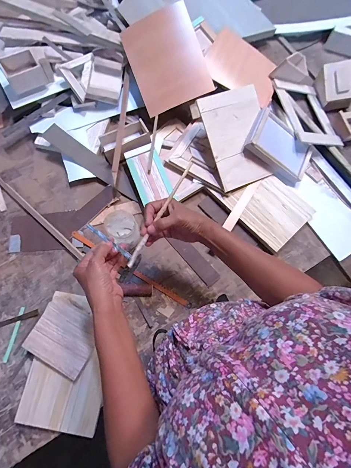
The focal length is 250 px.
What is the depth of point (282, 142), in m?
0.59
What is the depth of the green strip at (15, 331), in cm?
51.8
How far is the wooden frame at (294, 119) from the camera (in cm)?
64.6
